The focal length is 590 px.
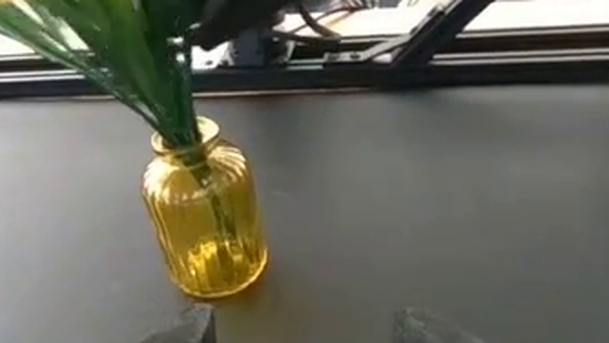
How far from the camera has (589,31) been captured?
1.782 feet

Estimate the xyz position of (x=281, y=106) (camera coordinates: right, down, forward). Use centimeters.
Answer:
(-2.1, -5.6, 52.7)

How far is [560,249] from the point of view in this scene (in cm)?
35.3

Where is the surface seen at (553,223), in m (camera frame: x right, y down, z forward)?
(0.151, 0.032, 0.371)

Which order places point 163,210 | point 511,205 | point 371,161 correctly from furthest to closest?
point 371,161 > point 511,205 > point 163,210

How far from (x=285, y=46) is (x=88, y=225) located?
10.24 inches

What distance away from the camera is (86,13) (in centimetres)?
23.5

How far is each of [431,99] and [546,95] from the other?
3.51 inches

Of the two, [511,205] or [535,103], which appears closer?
[511,205]

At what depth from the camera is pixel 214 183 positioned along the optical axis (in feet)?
0.998

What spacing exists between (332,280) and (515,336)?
103mm

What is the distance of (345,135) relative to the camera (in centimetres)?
47.6

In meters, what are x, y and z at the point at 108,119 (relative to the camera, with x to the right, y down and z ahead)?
(-0.182, -0.048, 0.543)

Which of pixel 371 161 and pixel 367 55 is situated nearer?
pixel 371 161

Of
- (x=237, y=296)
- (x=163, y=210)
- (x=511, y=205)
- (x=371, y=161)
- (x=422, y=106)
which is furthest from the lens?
(x=422, y=106)

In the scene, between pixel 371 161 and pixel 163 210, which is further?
pixel 371 161

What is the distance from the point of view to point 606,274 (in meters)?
0.333

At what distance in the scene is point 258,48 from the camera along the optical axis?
55.2cm

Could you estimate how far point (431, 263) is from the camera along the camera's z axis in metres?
0.350

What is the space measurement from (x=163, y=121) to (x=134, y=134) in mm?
253

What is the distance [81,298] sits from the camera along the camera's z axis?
13.91 inches

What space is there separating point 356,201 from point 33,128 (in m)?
0.328

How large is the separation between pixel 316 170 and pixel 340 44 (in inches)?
7.03
